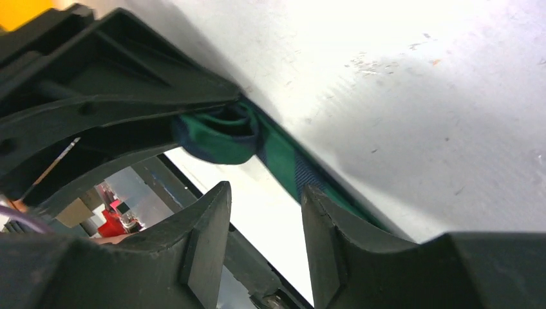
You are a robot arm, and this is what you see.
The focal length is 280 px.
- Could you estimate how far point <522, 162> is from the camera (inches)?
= 3.8
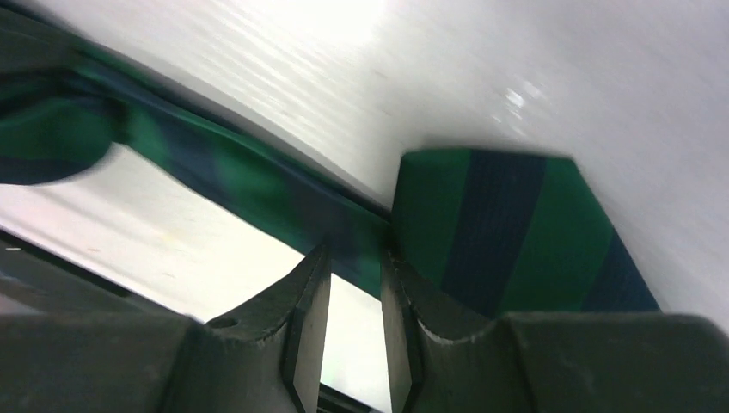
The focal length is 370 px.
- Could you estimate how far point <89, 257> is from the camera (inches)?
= 9.6
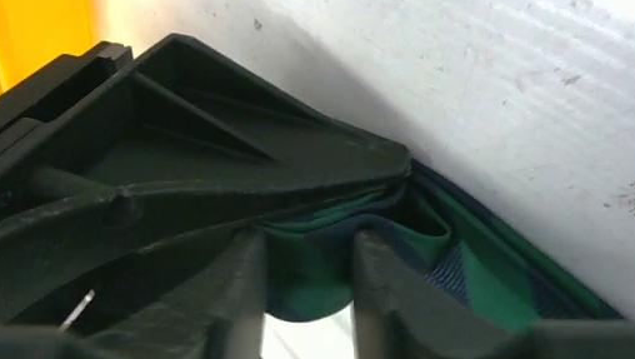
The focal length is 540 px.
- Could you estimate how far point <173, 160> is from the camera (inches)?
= 5.6
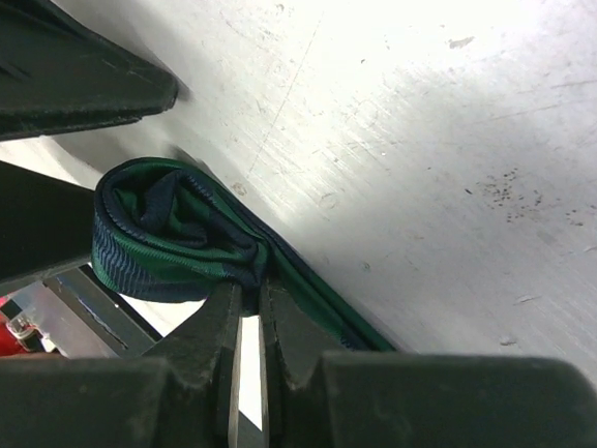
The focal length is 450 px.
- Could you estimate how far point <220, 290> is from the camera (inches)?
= 4.7
